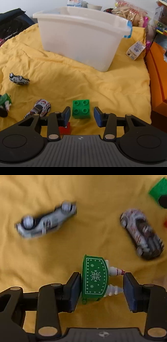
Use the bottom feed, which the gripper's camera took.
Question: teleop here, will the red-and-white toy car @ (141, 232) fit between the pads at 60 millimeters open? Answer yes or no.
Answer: Yes.

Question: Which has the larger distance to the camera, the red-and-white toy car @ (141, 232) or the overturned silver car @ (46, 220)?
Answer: That would be the red-and-white toy car.

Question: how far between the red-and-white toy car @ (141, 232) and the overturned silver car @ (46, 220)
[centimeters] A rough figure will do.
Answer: Roughly 10 centimeters.

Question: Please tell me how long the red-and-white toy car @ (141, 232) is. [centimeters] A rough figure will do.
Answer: close to 6 centimeters

